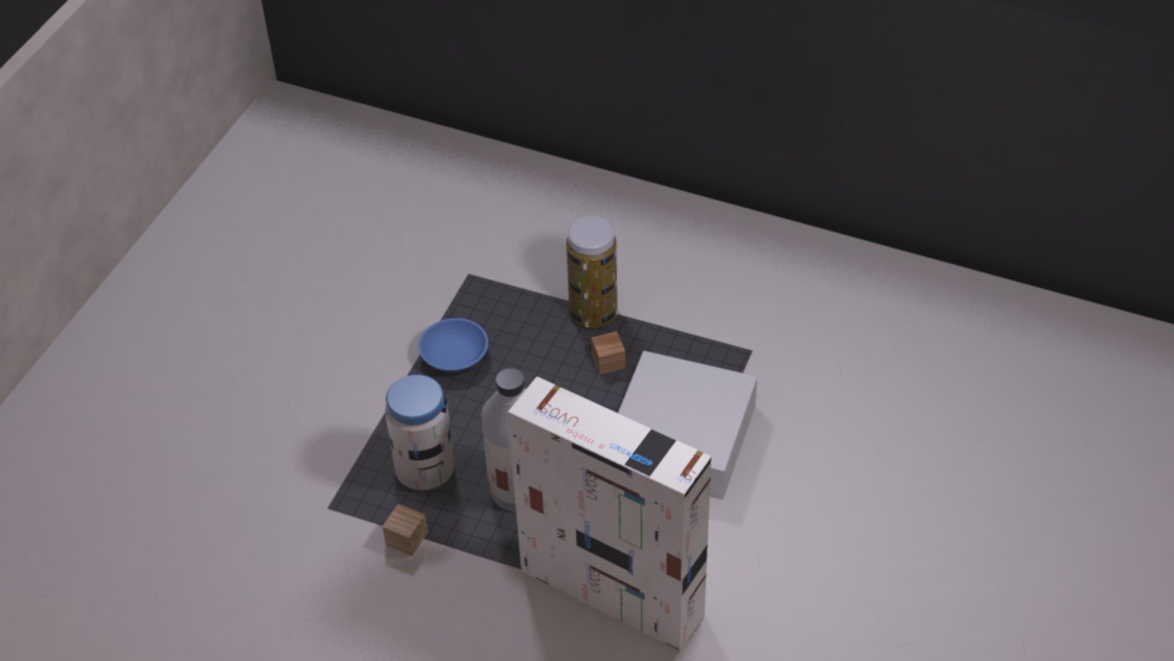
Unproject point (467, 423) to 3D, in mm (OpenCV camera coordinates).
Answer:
(-144, 112, 2183)

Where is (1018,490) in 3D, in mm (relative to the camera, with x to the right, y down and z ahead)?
(500, 185, 2097)

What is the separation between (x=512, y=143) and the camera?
2.536 meters

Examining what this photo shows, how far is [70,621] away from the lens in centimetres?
200.6

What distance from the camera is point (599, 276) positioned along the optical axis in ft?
7.242

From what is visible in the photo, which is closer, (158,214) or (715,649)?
(715,649)

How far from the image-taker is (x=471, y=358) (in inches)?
88.46

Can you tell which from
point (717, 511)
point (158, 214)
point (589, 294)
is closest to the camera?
point (717, 511)

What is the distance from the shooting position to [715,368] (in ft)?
7.090

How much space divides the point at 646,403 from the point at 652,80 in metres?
0.466

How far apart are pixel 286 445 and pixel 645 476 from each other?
57.6 centimetres

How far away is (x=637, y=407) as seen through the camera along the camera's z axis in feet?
6.967

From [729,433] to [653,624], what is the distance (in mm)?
261

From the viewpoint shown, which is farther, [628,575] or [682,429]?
[682,429]

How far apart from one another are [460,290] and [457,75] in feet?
1.103

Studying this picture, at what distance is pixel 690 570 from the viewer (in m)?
1.876

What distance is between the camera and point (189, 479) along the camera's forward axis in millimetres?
2136
